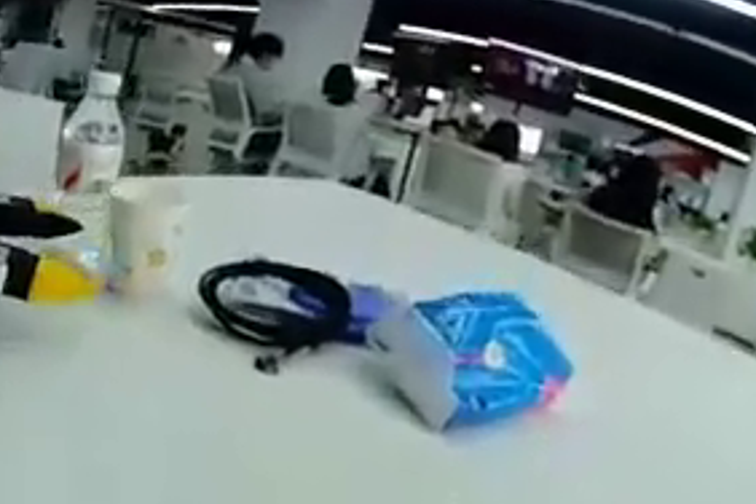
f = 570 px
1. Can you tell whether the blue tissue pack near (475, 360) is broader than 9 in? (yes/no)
no
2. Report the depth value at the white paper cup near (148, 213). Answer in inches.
17.2 in
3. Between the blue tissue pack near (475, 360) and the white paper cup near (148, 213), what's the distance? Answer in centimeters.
28.0 cm
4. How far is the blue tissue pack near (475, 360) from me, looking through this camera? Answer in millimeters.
397 mm
